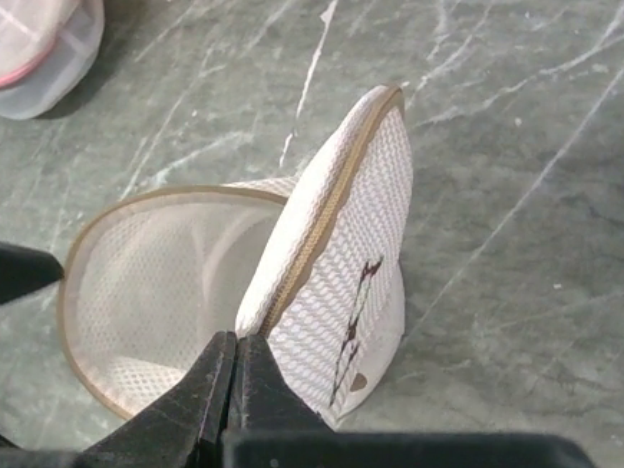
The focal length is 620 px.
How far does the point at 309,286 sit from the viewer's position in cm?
15.4

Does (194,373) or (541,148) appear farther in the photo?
(541,148)

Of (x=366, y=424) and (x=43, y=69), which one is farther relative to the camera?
(x=43, y=69)

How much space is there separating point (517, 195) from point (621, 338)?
0.101 m

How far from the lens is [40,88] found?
0.551 meters

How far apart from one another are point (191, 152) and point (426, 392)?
274mm

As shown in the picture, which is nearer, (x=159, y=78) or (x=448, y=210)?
(x=448, y=210)

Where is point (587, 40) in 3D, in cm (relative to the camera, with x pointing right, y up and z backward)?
(16.9, 11.8, -40.3)

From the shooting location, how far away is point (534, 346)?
36.5cm

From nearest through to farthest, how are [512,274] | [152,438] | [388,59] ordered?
[152,438] < [512,274] < [388,59]

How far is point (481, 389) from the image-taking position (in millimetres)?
371

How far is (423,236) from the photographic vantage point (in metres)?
0.412

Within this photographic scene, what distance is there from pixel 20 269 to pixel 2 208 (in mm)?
436

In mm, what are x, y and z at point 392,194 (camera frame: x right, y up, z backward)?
(23, 11, -182)

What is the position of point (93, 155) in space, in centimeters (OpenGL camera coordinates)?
(-20.4, 7.3, -57.1)

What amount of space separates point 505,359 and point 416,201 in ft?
0.382

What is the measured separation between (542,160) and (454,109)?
6.9 centimetres

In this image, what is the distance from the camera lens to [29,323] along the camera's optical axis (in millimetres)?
551

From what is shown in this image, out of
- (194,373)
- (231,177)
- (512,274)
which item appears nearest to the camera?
(194,373)

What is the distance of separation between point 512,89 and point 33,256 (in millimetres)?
314

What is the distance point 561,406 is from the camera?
350 mm

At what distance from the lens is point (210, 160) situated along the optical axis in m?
0.508

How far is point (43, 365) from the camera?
529 mm
